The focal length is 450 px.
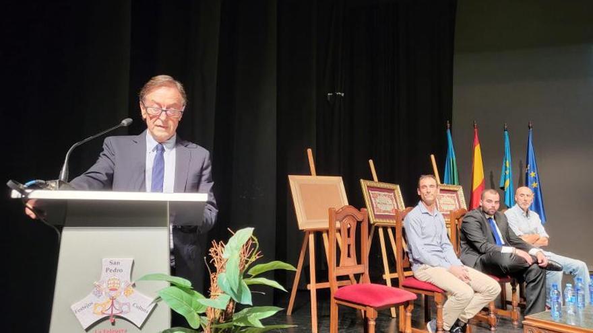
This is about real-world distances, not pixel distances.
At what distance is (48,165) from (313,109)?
115 inches

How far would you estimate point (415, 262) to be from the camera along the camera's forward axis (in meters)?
3.47

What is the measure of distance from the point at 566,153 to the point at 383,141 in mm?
2419

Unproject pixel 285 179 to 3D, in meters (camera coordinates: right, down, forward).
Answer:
(-0.12, 0.14, 4.75)

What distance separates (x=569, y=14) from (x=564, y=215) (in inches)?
109

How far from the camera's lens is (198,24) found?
11.4 feet

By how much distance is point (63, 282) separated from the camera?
1.11 m

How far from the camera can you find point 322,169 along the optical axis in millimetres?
5441

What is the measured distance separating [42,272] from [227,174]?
1801 millimetres

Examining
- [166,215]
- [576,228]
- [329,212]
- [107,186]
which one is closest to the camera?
[166,215]

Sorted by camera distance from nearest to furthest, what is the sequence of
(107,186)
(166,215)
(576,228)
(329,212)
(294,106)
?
(166,215)
(107,186)
(329,212)
(294,106)
(576,228)

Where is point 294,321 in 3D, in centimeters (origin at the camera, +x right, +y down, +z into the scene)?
(-2, 127, 366)

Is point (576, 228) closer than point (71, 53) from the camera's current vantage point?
No

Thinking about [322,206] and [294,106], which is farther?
[294,106]

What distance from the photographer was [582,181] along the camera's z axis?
5883 mm

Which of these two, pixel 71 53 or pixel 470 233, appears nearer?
pixel 71 53

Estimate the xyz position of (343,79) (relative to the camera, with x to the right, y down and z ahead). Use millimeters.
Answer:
(613, -1137, 5863)

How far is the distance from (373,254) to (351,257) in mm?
2649

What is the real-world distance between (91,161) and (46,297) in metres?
0.80

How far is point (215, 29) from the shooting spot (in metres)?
3.53

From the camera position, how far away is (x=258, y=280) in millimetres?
1010

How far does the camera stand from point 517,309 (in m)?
3.88

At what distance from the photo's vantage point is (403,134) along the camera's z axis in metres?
6.33
